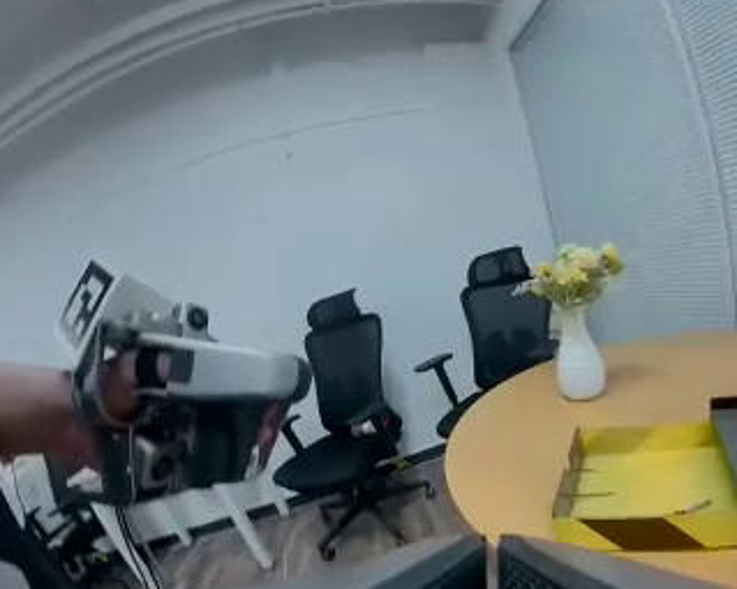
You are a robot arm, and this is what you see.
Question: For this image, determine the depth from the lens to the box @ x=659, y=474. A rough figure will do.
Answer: About 11 inches.

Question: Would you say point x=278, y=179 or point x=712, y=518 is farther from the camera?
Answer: It's point x=278, y=179.

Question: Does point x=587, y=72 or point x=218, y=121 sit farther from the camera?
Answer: That's point x=218, y=121.

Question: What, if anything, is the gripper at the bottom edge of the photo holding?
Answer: The gripper does not appear to be holding anything.

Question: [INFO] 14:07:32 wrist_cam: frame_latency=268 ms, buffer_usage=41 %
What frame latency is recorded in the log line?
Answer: 268 ms

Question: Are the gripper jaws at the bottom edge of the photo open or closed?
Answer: The gripper jaws appear to be closed or very nearly closed, with only a thin gap between them.

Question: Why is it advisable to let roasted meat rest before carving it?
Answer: Resting allows the juices to redistribute through the meat, so that less liquid is lost when it is carved.

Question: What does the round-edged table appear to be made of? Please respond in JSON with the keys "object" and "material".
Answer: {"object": "table", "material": "wood or wood-effect laminate"}

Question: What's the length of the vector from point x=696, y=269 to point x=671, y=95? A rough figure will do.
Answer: About 25 inches apart.

